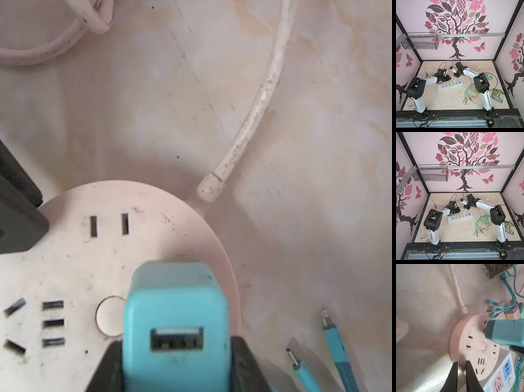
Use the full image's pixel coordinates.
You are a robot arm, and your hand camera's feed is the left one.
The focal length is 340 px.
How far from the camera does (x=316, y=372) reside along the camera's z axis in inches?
6.85

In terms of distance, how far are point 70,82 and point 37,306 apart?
0.100 m

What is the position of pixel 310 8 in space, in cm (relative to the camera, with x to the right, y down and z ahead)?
(6.3, -9.9, 18.5)

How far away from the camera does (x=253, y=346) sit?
17.1 centimetres

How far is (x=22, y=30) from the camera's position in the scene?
6.51 inches

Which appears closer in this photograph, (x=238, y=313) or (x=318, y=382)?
(x=238, y=313)

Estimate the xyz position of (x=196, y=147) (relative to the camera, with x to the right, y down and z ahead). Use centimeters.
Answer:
(0.0, -2.4, 17.3)

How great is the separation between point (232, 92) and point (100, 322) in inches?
4.71

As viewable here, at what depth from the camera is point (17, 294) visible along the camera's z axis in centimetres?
13.2

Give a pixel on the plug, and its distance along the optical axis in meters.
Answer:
[178, 311], 0.083 meters

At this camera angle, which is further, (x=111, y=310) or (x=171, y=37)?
(x=171, y=37)

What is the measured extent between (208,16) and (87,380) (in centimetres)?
16.9

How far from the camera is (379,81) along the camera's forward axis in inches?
7.39

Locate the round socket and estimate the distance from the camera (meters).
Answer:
(66, 274), 0.134 meters

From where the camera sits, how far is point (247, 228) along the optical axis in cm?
17.4

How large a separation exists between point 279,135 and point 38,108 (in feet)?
0.404

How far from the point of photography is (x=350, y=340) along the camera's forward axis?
17.7 centimetres

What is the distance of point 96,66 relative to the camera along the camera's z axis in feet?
0.555
